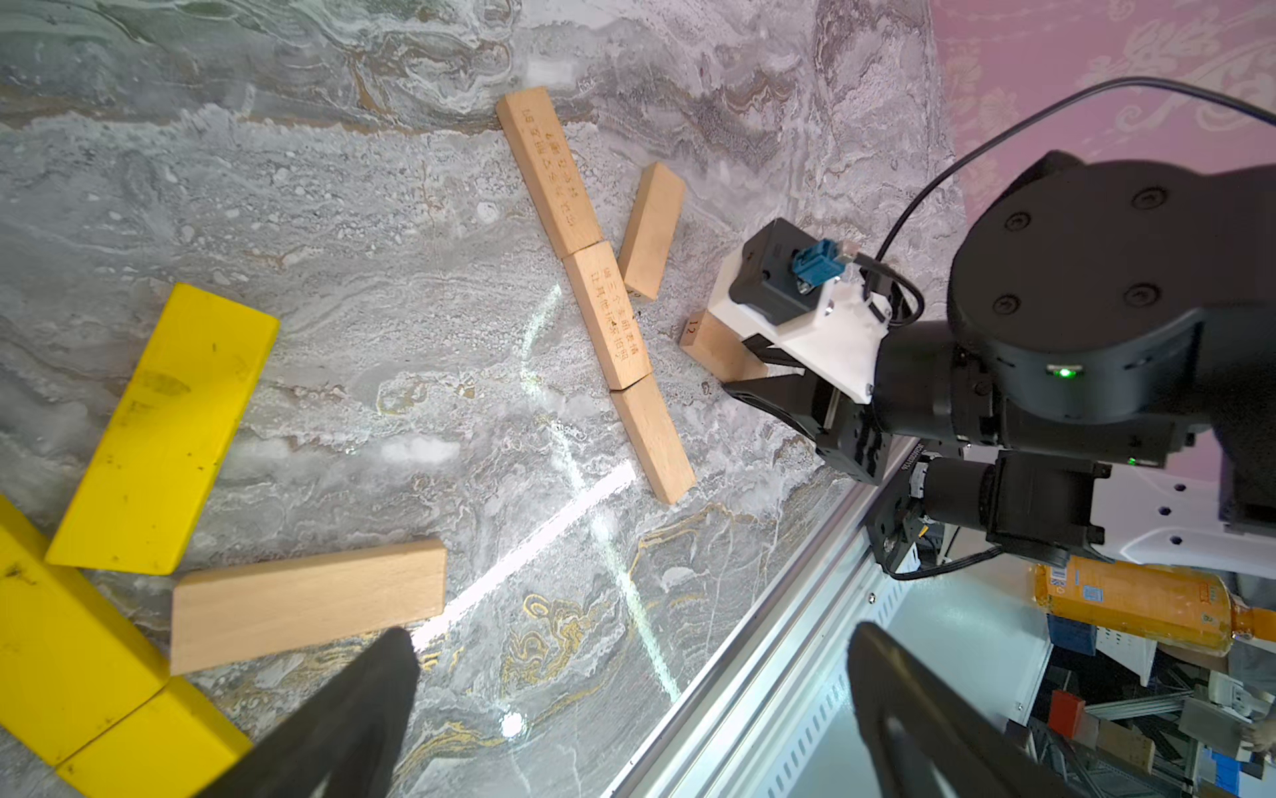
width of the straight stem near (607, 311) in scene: 1.1 in
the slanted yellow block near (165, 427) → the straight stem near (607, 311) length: 7.2 in
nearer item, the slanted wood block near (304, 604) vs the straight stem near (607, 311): the slanted wood block
